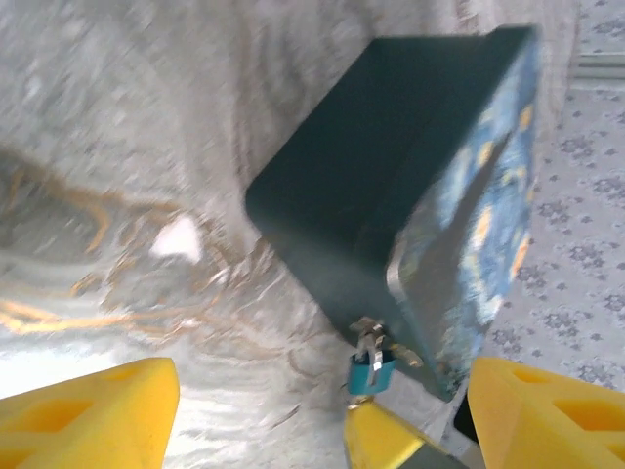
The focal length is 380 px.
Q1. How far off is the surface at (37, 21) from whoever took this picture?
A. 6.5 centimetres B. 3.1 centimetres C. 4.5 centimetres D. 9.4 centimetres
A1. D

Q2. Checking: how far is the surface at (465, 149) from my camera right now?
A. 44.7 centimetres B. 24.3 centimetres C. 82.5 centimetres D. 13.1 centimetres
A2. D

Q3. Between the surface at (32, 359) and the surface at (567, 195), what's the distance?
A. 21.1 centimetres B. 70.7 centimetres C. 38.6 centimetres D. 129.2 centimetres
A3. B

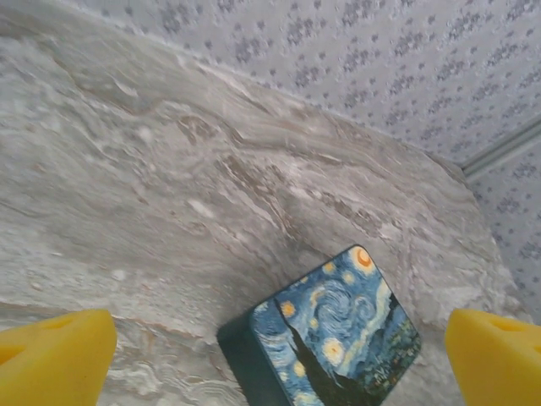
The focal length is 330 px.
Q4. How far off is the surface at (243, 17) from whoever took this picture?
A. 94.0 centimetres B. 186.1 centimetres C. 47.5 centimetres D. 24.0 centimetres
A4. C

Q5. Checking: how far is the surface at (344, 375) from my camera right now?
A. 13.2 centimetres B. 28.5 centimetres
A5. B

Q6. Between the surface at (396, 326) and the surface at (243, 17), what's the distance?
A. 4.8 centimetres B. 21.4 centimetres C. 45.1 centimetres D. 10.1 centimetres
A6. C

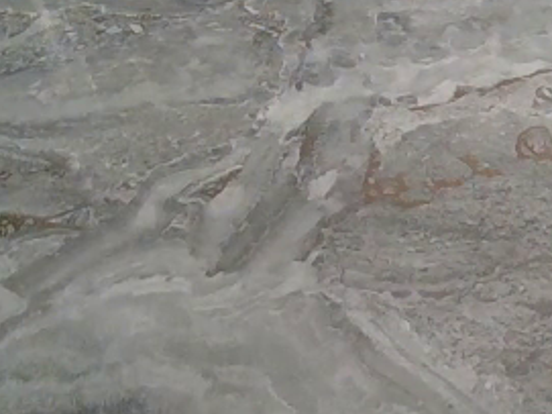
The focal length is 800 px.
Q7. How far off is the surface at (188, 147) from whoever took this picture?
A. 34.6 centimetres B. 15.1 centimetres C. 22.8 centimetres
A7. C

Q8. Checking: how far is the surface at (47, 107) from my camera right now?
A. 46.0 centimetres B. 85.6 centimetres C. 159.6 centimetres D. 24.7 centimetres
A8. D

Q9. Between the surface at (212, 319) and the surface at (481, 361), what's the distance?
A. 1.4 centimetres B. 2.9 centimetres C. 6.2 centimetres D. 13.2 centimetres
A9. C

